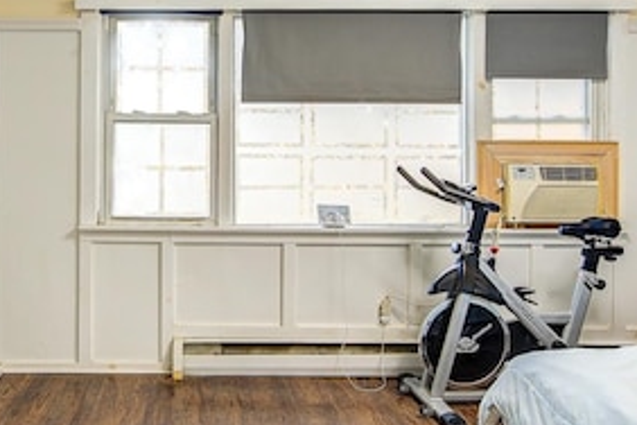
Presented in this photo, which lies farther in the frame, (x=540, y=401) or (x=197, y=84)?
(x=197, y=84)

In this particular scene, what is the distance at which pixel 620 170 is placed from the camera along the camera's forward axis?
13.2 feet

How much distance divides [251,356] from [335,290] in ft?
2.04

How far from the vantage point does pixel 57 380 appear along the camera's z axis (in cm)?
347

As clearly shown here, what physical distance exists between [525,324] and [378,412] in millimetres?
899

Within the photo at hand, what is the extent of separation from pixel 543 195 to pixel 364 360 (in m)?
1.41

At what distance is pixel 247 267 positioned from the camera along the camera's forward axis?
370cm

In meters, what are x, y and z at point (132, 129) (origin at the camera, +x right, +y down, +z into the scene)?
(-1.13, -0.50, 3.57)

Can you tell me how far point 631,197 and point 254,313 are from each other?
2333 millimetres

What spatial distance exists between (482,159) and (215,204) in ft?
5.22

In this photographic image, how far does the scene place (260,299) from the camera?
12.2 ft

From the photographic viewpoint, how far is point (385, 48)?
3717 mm

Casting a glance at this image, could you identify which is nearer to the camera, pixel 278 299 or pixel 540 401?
pixel 540 401

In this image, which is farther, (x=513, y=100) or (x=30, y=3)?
(x=513, y=100)

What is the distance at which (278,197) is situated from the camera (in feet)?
12.4

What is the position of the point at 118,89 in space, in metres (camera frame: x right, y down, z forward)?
(-1.21, -0.74, 3.53)

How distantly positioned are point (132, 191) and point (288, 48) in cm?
126

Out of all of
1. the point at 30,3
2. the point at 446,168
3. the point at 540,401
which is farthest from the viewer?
the point at 446,168

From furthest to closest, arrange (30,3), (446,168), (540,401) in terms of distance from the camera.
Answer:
(446,168)
(30,3)
(540,401)

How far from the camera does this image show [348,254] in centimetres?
378

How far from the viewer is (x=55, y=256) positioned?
11.4 feet

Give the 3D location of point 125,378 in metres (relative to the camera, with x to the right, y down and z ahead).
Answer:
(-1.14, 0.96, 3.57)

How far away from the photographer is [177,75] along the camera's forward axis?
11.8 feet
